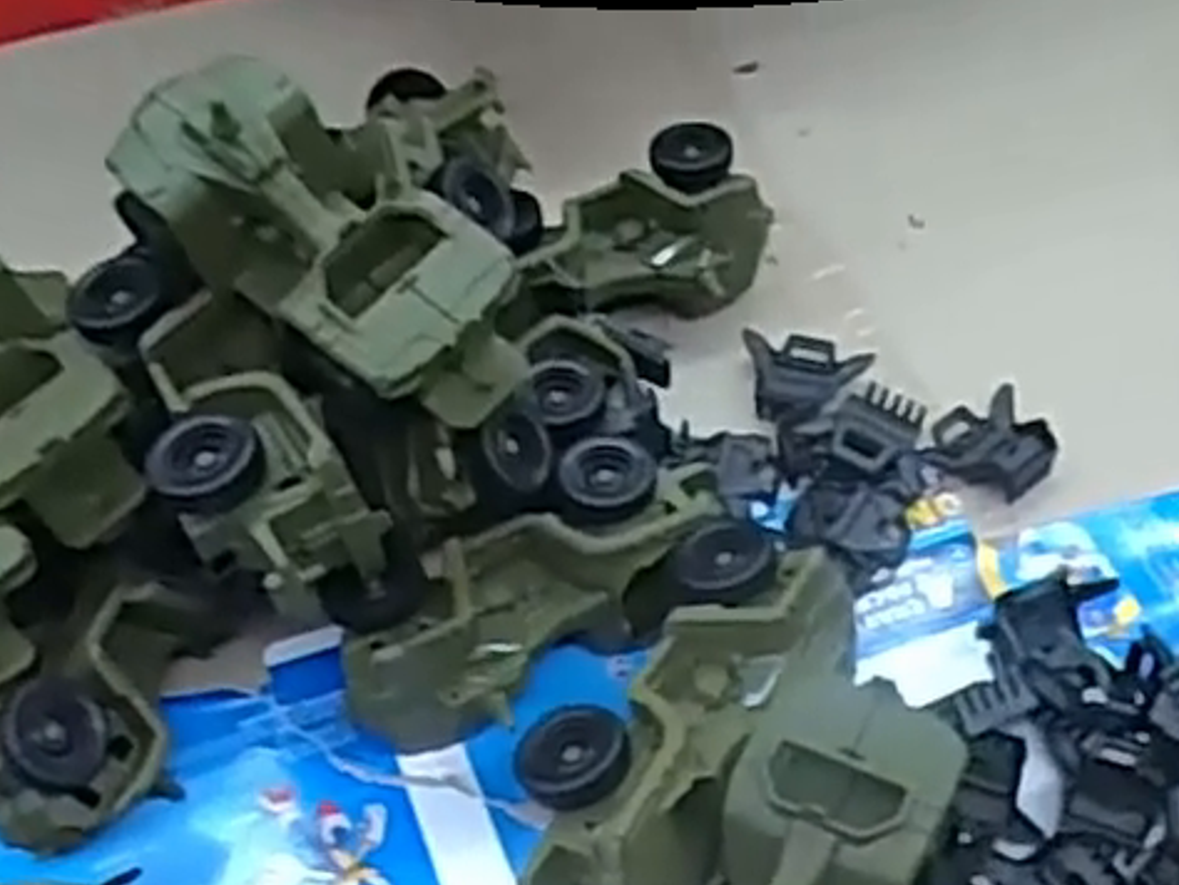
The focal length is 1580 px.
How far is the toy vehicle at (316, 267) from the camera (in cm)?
62.5
